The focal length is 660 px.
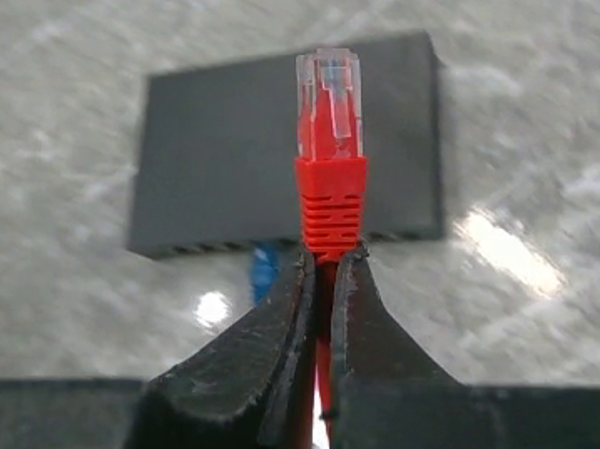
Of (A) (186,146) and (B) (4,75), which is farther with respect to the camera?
(B) (4,75)

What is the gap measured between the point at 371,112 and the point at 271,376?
24.2cm

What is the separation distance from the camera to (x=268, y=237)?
0.31 m

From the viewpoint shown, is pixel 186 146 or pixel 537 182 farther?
pixel 186 146

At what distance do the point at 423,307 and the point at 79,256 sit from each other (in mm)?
200

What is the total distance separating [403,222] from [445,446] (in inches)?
10.24

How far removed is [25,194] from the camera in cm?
41.2

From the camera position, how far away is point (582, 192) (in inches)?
11.30

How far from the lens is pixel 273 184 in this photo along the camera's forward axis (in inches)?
12.56

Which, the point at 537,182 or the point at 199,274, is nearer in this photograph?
the point at 537,182

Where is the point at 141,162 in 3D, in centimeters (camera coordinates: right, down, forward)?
(-8.3, -3.3, 35.3)

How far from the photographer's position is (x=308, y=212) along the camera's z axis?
136 mm

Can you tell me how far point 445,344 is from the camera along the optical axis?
0.961 feet

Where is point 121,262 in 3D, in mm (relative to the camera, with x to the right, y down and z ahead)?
(-98, 21, 371)

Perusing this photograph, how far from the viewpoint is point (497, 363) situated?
28.2 cm

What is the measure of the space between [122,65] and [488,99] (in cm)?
22.7

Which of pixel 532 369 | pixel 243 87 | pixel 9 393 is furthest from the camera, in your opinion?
pixel 243 87

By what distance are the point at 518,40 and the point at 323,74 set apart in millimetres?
222

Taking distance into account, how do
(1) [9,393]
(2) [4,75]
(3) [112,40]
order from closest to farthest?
(1) [9,393]
(3) [112,40]
(2) [4,75]

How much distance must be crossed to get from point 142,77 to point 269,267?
0.16 metres

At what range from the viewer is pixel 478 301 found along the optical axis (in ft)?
0.96

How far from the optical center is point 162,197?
34.1 cm

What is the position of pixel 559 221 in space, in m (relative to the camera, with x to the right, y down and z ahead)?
(0.116, -0.001, 0.288)
